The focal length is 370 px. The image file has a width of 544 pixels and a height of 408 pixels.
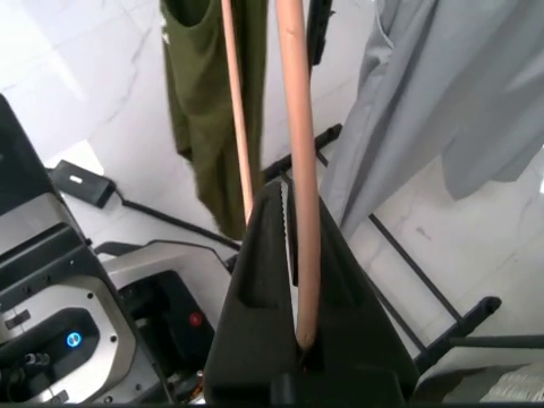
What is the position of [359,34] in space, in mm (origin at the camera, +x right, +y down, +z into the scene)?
(352, -685, 1480)

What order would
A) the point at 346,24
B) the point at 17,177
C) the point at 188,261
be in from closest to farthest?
1. the point at 17,177
2. the point at 188,261
3. the point at 346,24

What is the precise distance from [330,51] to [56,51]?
3.542ft

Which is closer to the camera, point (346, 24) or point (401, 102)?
point (401, 102)

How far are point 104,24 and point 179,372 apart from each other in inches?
53.98

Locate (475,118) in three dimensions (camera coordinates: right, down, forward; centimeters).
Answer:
(32.2, -13.6, 58.9)

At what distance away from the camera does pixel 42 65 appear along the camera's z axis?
1.35m

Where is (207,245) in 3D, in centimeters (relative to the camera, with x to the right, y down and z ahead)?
(-20.3, 12.8, 114.0)

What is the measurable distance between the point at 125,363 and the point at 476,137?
0.67 meters

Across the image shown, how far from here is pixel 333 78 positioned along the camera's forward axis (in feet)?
4.59

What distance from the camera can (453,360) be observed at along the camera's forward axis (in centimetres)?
104.7

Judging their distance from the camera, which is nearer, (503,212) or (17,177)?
(17,177)

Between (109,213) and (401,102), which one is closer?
(401,102)

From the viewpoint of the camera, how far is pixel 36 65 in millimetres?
1344

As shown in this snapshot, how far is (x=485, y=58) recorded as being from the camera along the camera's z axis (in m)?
0.46

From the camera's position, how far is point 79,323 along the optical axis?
1.406 feet

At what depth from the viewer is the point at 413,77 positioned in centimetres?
47.1

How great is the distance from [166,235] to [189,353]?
43.9 centimetres

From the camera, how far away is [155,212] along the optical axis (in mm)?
1162

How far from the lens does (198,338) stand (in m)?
0.81

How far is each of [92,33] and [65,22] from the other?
13.3 centimetres

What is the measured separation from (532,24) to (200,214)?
3.119ft

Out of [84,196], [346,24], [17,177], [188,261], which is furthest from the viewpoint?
[346,24]
